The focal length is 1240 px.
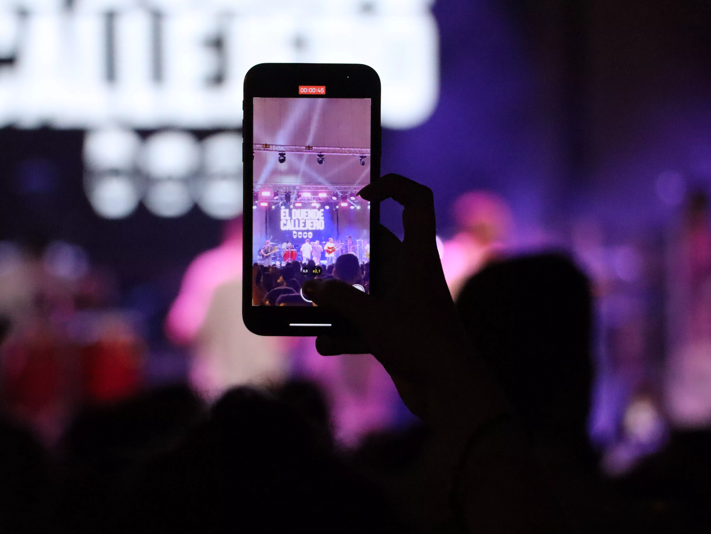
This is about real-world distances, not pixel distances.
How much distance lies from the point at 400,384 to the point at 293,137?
1.68 ft

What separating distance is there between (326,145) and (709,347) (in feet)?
16.2

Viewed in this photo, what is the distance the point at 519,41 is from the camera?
7.39 metres

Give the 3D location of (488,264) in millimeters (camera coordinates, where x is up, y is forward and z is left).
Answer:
(4, 2547, -273)

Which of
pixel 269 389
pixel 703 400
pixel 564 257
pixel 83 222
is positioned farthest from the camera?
pixel 83 222

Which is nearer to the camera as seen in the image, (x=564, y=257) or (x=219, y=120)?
(x=564, y=257)

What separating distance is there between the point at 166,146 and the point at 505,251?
1966mm

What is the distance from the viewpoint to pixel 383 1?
6.48 m

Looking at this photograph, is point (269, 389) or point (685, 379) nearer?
point (269, 389)

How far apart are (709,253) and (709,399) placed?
0.94m

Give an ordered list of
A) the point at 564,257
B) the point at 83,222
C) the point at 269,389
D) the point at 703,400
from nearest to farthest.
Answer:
the point at 269,389 < the point at 564,257 < the point at 703,400 < the point at 83,222

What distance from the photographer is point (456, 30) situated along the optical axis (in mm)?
7238

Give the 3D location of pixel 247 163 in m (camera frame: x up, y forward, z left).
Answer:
(0.14, 1.70, 0.15)

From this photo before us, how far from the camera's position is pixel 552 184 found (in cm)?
743

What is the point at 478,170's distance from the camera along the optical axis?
746 cm

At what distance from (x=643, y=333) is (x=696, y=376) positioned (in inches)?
33.7

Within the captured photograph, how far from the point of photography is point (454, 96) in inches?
287

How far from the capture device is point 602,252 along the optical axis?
23.5 feet

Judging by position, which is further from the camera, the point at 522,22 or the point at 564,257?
the point at 522,22

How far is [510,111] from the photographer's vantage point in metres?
7.39

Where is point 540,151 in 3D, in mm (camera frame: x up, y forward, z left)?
(692, 7439, -1104)

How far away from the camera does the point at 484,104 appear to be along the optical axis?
7348 millimetres

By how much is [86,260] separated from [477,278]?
4993 millimetres
